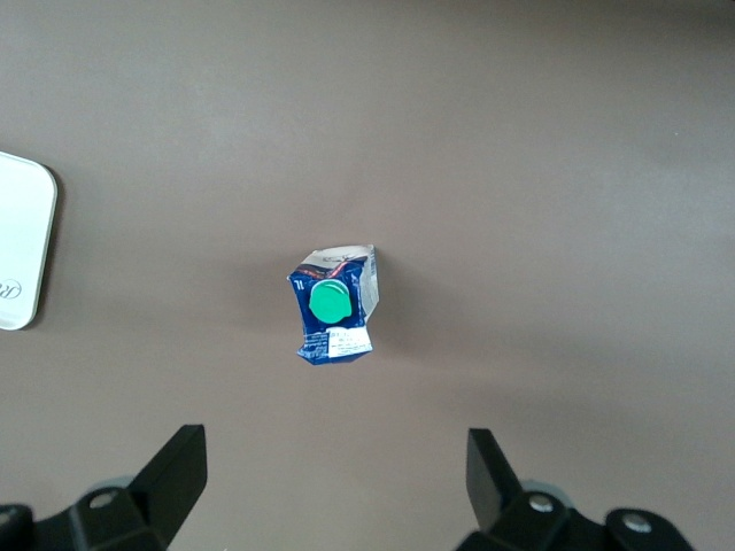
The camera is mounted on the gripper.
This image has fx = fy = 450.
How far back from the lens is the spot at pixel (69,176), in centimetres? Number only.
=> 54.2
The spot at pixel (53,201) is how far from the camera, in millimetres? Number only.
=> 537
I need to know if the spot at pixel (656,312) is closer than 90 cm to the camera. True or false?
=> true
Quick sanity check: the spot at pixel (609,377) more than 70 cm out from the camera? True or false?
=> false
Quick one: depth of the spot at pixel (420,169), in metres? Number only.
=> 0.518
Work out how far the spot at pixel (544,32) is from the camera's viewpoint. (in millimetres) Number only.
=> 488
